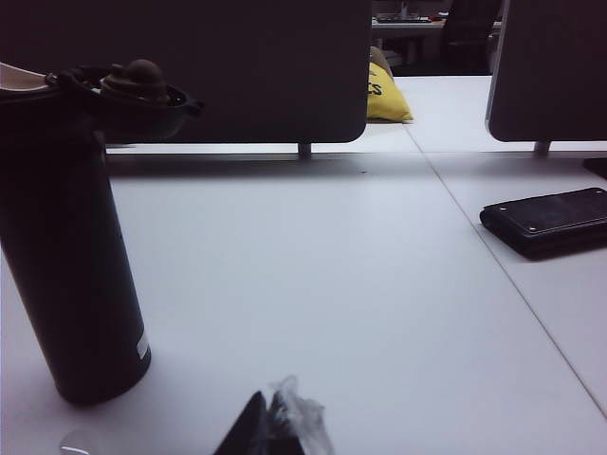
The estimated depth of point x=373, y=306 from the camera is 375 millimetres.
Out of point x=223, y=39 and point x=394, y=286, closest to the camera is point x=394, y=286.
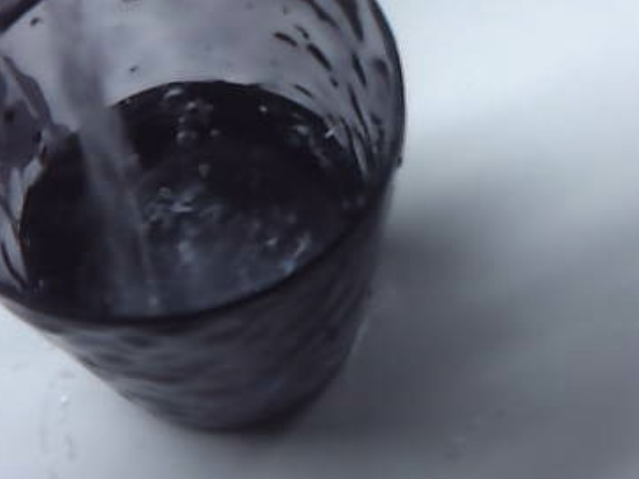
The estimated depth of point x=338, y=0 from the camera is 138 millimetres.
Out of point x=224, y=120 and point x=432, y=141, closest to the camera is point x=224, y=120.
